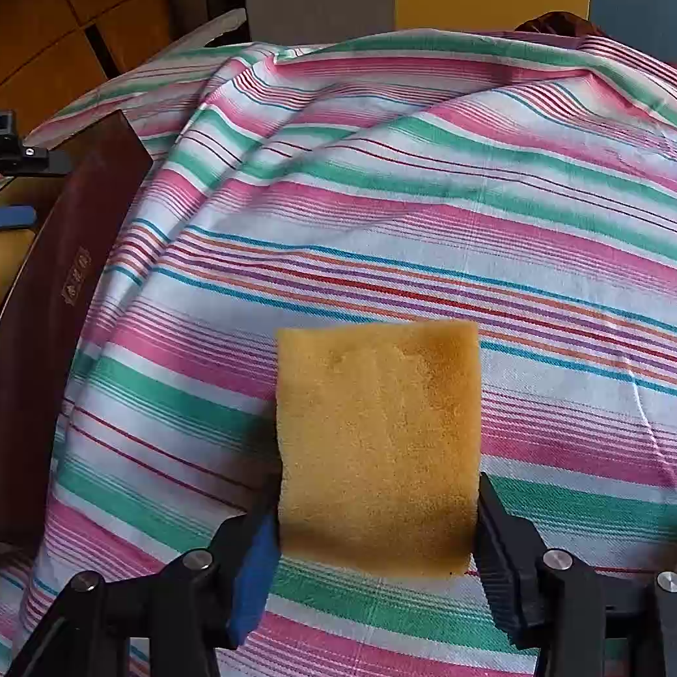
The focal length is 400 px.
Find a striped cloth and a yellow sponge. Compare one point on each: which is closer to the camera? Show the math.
Striped cloth: at (675, 301), depth ≈ 14.4 cm
Yellow sponge: at (378, 407), depth ≈ 10.3 cm
Comparison: 10.3 < 14.4
Closer: yellow sponge
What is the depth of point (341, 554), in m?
0.097
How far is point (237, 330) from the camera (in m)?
0.155
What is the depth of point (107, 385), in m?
0.137
